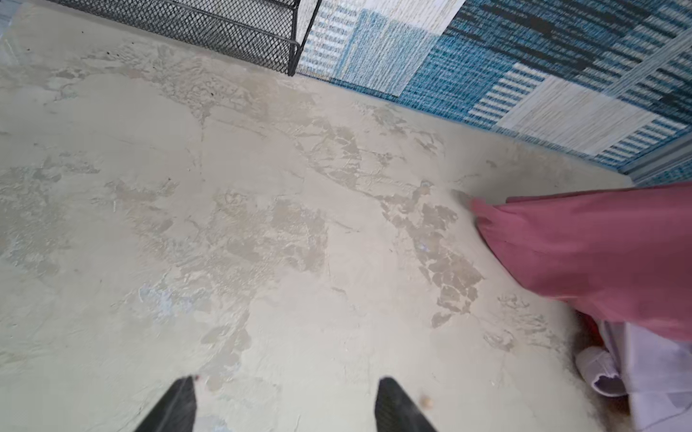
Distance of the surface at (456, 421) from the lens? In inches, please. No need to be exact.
15 in

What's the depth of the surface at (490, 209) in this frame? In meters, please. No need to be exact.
0.51 m

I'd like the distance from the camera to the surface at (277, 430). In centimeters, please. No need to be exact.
29 cm

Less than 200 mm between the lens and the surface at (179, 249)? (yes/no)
no

